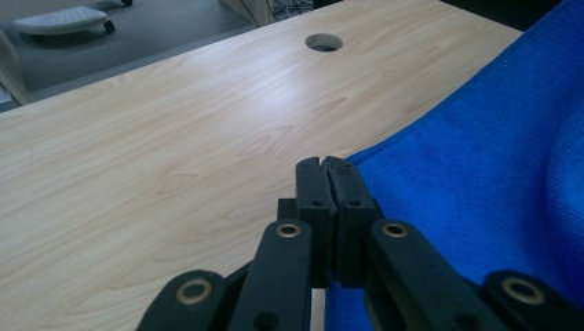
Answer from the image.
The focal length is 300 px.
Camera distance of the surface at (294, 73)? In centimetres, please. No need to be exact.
35 cm.
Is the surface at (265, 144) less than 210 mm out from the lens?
No.
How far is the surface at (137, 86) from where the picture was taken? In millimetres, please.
326 mm.
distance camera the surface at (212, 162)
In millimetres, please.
257 mm.
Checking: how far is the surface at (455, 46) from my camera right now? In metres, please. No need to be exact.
0.39 m.
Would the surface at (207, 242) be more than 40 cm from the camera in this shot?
No.
